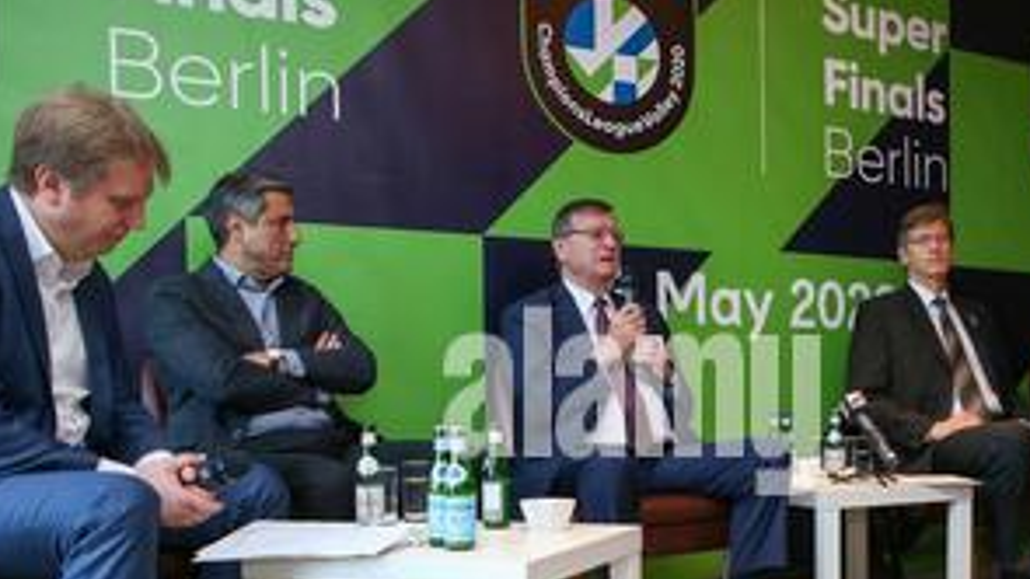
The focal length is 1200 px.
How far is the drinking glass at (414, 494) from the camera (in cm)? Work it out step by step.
Edge pixels: (414, 459), (414, 522)
Real size parallel to the image plane: about 12.6 cm
Size in pixels = 522 - 459 = 63 px
Distance from the camera = focal length * real size / size in pixels = 1200 * 12.6 / 63 = 240.0 cm
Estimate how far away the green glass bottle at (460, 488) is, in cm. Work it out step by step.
Edge pixels: (460, 428), (459, 550)
Real size parallel to the image plane: about 20.9 cm
Size in pixels = sqrt((460 - 459)^2 + (550 - 428)^2) = 122 px
Distance from the camera = focal length * real size / size in pixels = 1200 * 20.9 / 122 = 205.6 cm
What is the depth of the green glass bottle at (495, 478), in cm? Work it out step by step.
Edge pixels: (496, 428), (495, 528)
Real size parallel to the image plane: about 19.5 cm
Size in pixels = sqrt((496 - 495)^2 + (528 - 428)^2) = 100 px
Distance from the camera = focal length * real size / size in pixels = 1200 * 19.5 / 100 = 234.0 cm
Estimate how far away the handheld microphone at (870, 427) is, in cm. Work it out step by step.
Edge pixels: (847, 393), (893, 473)
Real size parallel to the image plane: about 29.2 cm
Size in pixels = sqrt((893 - 847)^2 + (473 - 393)^2) = 92 px
Distance from the camera = focal length * real size / size in pixels = 1200 * 29.2 / 92 = 380.9 cm
